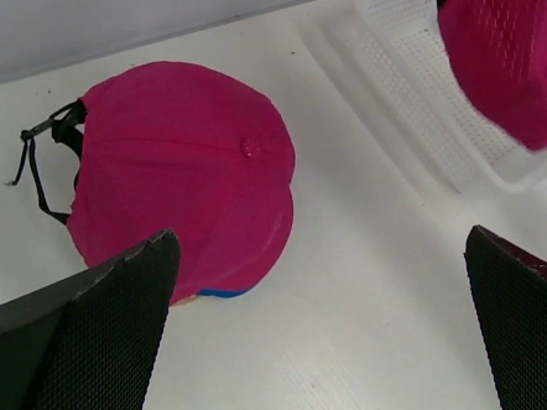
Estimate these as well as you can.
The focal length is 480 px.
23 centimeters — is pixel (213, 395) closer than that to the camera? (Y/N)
N
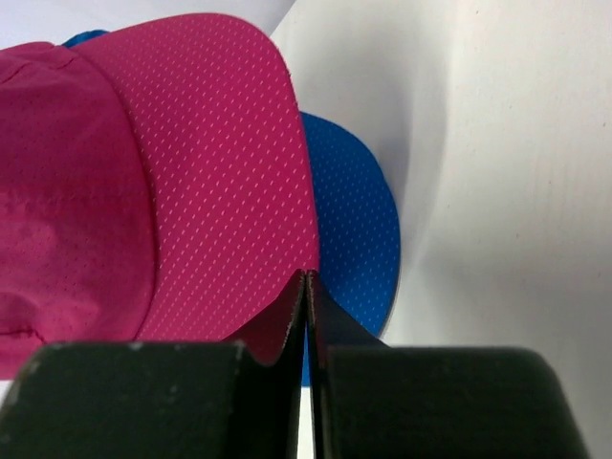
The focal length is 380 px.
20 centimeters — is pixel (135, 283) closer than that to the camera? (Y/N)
Y
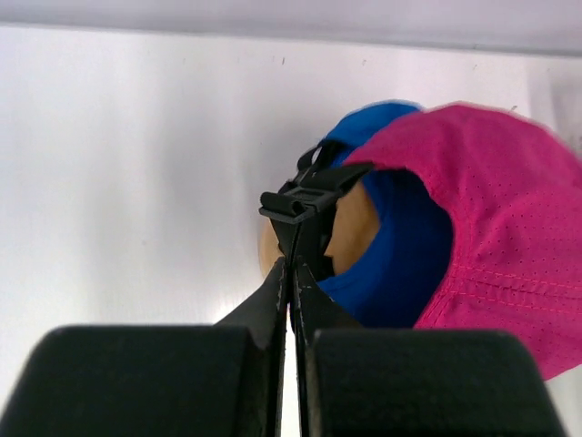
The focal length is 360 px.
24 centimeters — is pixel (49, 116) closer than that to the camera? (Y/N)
N
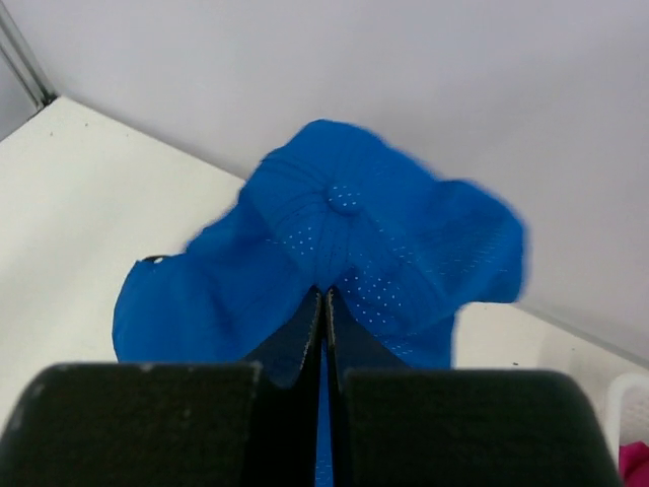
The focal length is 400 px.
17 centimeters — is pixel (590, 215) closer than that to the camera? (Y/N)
N
